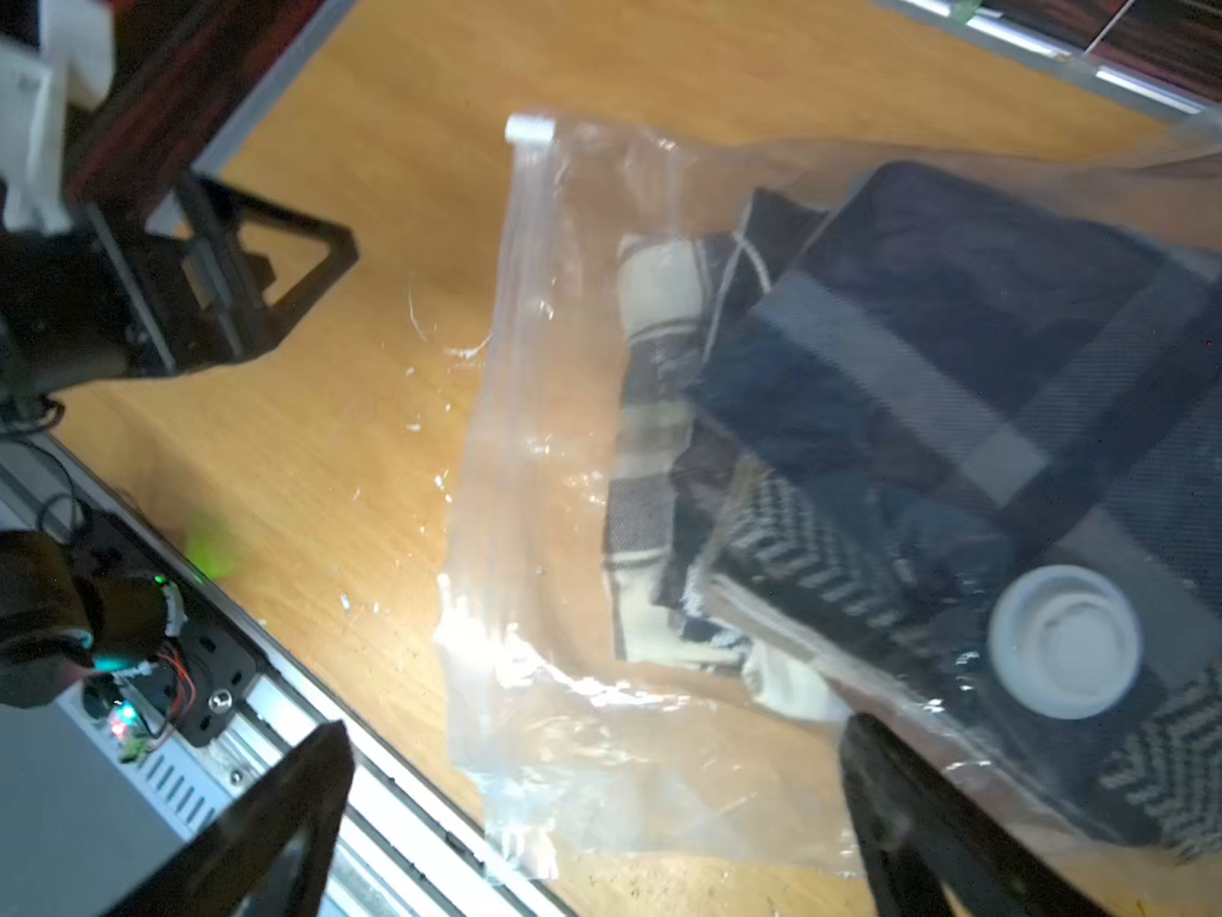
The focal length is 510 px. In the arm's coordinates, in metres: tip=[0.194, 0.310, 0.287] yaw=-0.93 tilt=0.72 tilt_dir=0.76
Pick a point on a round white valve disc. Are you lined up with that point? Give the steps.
Round white valve disc: pixel (1065, 650)
Spot straight below the gripper: (621, 639)
Offset right in the picture ≈ 0.178 m
Offset up in the picture ≈ 0.008 m, ignoring height (the point only appears below the landing spot because of the viewpoint)
Picture right, in the arm's axes = (cos(yaw), sin(yaw)) = (cos(-0.93), sin(-0.93)) = (0.598, -0.802)
Picture up, in the arm's axes = (-sin(yaw), cos(yaw)) = (0.802, 0.598)
Move = offset right × picture right + offset up × picture up = 0.178 × (0.598, -0.802) + 0.008 × (0.802, 0.598) = (0.113, -0.138) m
Goal = tip + move = (0.194, 0.310) + (0.113, -0.138) = (0.307, 0.172) m
Length of the move = √(0.113² + (-0.138)²) = 0.178 m
Lined up (within 0.02 m)? 0.178 ≥ 0.02, so no
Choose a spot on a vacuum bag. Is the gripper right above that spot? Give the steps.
Vacuum bag: pixel (539, 444)
Spot straight below the gripper: (621, 639)
Offset right in the picture ≈ -0.061 m
Offset up in the picture ≈ 0.134 m
Picture right, in the arm's axes = (cos(yaw), sin(yaw)) = (cos(-0.93), sin(-0.93)) = (0.598, -0.802)
Picture up, in the arm's axes = (-sin(yaw), cos(yaw)) = (0.802, 0.598)
Move = offset right × picture right + offset up × picture up = -0.061 × (0.598, -0.802) + 0.134 × (0.802, 0.598) = (0.071, 0.129) m
Goal = tip + move = (0.194, 0.310) + (0.071, 0.129) = (0.265, 0.439) m
Length of the move = √(0.071² + 0.129²) = 0.147 m
Lined up (within 0.02 m)? 0.147 ≥ 0.02, so no
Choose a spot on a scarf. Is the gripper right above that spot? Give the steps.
Scarf: pixel (951, 334)
Spot straight below the gripper: (621, 639)
Offset right in the picture ≈ 0.161 m
Offset up in the picture ≈ 0.138 m
Picture right, in the arm's axes = (cos(yaw), sin(yaw)) = (cos(-0.93), sin(-0.93)) = (0.598, -0.802)
Picture up, in the arm's axes = (-sin(yaw), cos(yaw)) = (0.802, 0.598)
Move = offset right × picture right + offset up × picture up = 0.161 × (0.598, -0.802) + 0.138 × (0.802, 0.598) = (0.207, -0.047) m
Goal = tip + move = (0.194, 0.310) + (0.207, -0.047) = (0.401, 0.263) m
Length of the move = √(0.207² + (-0.047)²) = 0.212 m
Lined up (within 0.02 m)? 0.212 ≥ 0.02, so no
